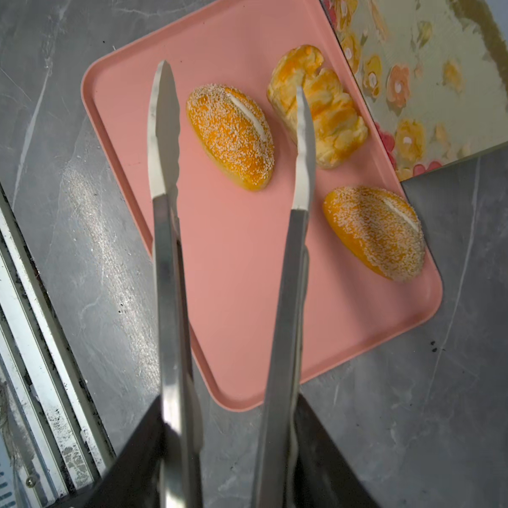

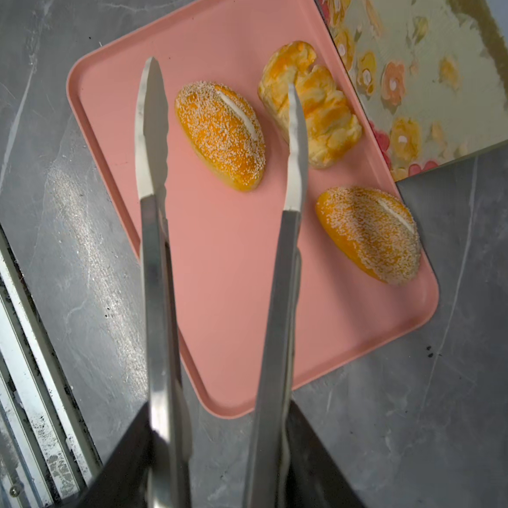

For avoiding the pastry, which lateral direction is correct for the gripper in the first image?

left

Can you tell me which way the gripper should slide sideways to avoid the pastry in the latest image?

left

